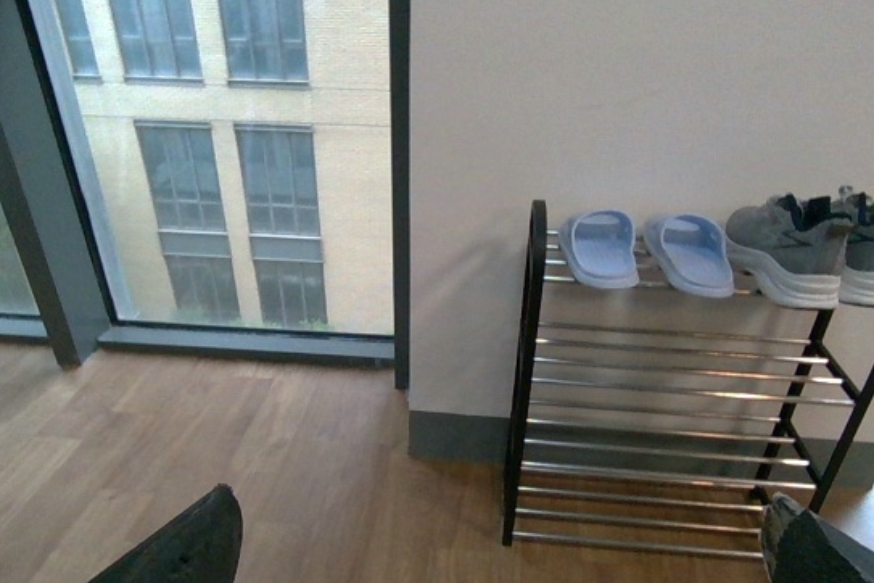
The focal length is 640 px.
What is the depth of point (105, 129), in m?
1.513
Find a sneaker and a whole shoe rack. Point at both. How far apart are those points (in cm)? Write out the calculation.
Sneaker: pixel (787, 240), depth ~ 81.5 cm
Whole shoe rack: pixel (662, 490), depth ~ 115.9 cm
Gap in the image plane ~ 38.3 cm
Depth gap = 115.9 - 81.5 = 34.4 cm
Total distance = sqrt(gap in the image plane**2 + depth gap**2) = sqrt(38.3**2 + 34.4**2) = 51.5 cm
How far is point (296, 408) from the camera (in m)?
1.430
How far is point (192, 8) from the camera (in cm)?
134.2
